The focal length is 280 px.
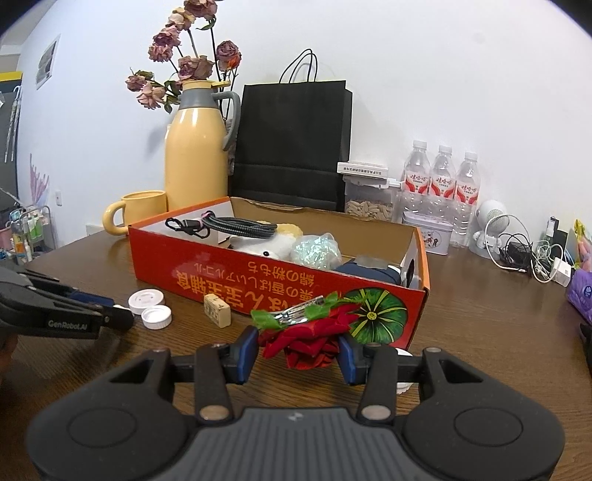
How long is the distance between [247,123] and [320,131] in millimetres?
181

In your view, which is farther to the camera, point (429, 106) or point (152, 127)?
point (152, 127)

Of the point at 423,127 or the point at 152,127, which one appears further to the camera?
the point at 152,127

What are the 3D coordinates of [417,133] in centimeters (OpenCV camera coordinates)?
(28.5, -31.4, 55.0)

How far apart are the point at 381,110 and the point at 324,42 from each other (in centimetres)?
24.1

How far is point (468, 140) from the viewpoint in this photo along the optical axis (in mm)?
510

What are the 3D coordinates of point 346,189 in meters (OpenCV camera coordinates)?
(0.100, -0.156, 0.535)

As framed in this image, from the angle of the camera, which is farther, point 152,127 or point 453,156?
point 152,127

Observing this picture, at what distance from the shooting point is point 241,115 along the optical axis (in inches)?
22.50

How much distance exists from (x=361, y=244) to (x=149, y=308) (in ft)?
1.026

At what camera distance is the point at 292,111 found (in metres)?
0.530

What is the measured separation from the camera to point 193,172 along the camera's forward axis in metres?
0.491

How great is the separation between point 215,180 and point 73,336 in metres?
0.451

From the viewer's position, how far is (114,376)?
65 millimetres

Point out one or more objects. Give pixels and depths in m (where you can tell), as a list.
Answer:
- white lid (403,386)
- red fabric flower (306,337): 0.125 m

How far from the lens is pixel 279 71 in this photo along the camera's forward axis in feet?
1.947

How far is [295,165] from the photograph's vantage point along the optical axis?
0.565m

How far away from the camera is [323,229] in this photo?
0.435 m
